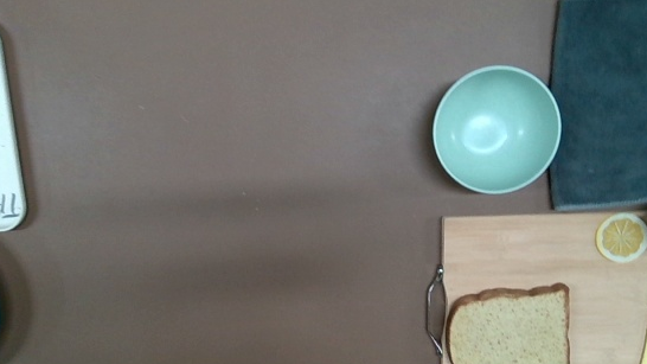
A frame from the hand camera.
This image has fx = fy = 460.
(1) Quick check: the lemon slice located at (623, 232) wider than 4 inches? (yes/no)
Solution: no
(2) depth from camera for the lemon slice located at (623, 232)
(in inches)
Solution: 20.8 inches
